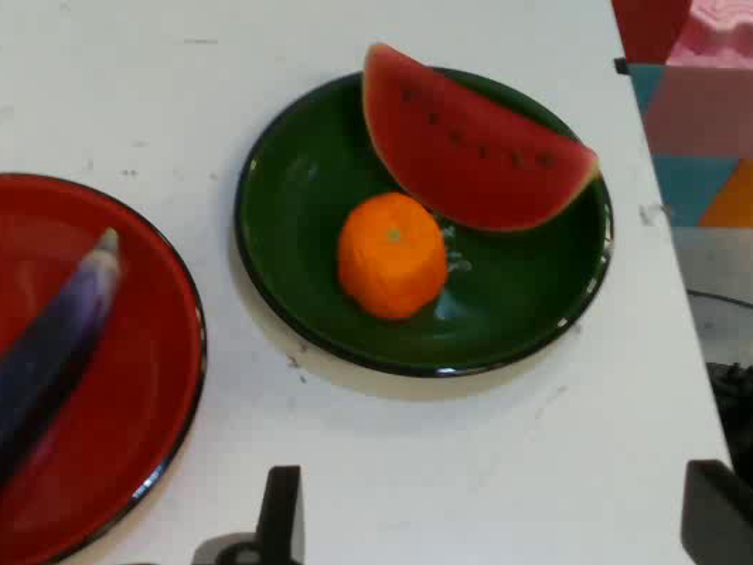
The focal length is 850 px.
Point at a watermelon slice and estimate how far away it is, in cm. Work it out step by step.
Location: (473, 135)
Endpoints: (364, 104), (567, 207)
Size in the image = sqrt((567 - 364)^2 + (207 - 104)^2) = 228 px
True size: about 13.4 cm
Depth = focal length * true size / size in the image = 850 * 13.4 / 228 = 50.0 cm
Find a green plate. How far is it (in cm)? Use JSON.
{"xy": [290, 241], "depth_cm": 51.7}
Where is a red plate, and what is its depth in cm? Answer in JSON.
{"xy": [149, 426], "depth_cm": 46.4}
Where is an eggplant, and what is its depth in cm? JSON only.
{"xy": [7, 398], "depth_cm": 43.8}
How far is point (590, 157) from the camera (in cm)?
46.5
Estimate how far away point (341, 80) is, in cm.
55.3
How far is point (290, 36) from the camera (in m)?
0.616
